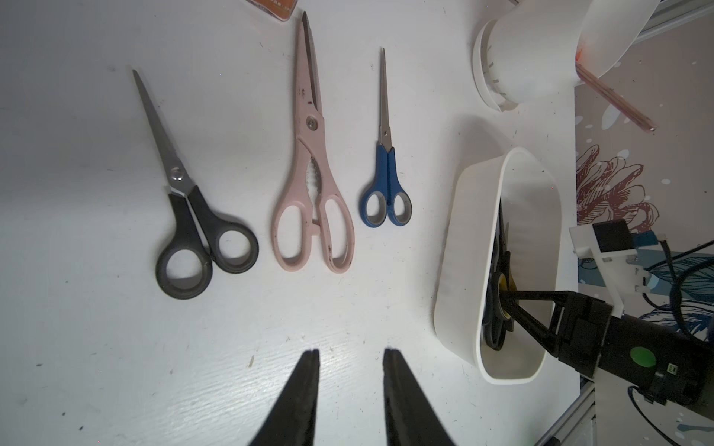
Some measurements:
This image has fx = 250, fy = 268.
from the fingertips, is the blue scissors at column 385, row 188 under 250 millimetres away
Yes
